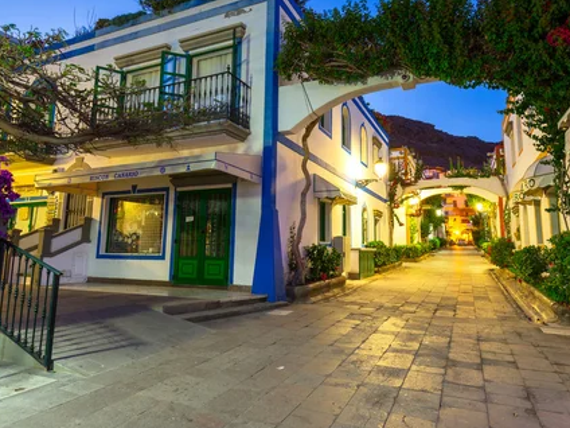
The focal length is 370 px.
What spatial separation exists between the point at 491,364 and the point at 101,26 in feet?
42.5

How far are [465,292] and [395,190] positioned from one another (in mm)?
10650

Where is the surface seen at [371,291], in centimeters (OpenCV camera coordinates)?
(233, 204, 983)

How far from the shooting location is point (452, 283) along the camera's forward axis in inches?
448

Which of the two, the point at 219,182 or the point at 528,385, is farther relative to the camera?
the point at 219,182

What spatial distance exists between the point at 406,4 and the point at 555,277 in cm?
552

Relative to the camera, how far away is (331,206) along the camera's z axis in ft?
38.2

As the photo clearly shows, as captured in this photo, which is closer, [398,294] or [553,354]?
[553,354]

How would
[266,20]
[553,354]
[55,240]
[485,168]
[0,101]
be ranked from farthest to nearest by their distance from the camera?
1. [485,168]
2. [55,240]
3. [266,20]
4. [0,101]
5. [553,354]

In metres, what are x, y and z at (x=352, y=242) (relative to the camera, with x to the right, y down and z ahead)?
(2.53, 1.04, 13.60)

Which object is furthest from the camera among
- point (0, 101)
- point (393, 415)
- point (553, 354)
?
point (0, 101)

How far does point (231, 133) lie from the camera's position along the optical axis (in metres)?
8.07

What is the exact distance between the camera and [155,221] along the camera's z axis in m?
9.74

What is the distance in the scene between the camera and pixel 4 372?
4.00m

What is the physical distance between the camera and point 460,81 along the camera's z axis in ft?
21.7

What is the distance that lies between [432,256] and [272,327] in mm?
23339

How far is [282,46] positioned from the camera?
8.26 metres

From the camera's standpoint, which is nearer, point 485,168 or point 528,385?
point 528,385

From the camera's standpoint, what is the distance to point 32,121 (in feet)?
19.9

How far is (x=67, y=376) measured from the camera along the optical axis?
3.87 metres

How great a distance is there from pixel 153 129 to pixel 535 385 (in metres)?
6.64

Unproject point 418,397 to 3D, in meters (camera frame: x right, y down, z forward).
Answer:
(1.14, 1.55, 3.17)

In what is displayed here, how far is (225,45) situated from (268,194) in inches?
155
